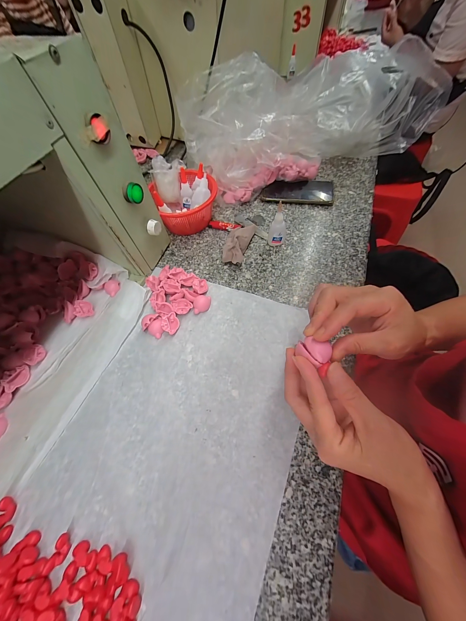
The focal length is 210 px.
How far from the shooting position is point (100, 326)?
359 mm

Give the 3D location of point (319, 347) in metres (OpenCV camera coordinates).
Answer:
(0.078, 0.033, 0.194)

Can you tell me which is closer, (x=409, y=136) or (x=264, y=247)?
(x=264, y=247)

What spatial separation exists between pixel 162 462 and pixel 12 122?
0.382 meters

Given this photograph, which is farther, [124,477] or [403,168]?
[403,168]

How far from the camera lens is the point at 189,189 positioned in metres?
0.467

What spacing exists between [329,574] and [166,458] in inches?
8.13

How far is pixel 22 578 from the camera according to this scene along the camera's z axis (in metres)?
0.226

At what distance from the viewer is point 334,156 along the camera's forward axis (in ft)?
1.855

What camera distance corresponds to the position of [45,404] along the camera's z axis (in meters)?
0.307

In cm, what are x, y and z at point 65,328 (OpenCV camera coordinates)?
(-28.3, 3.1, 36.3)

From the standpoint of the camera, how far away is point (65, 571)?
22.9 cm

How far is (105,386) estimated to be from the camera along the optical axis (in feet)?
1.076

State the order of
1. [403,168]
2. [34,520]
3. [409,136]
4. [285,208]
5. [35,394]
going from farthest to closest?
[403,168], [409,136], [285,208], [35,394], [34,520]

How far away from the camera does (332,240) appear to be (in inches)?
17.32

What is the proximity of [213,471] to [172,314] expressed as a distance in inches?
9.10

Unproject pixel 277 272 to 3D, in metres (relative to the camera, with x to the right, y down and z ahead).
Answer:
(0.086, -0.073, 0.411)

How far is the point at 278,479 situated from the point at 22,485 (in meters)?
0.324

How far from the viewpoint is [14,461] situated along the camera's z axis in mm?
271

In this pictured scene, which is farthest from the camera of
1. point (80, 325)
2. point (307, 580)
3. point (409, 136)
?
point (409, 136)

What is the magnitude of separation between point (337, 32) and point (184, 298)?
166.6 centimetres

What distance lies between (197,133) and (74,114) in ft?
1.016

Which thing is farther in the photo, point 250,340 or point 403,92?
point 403,92
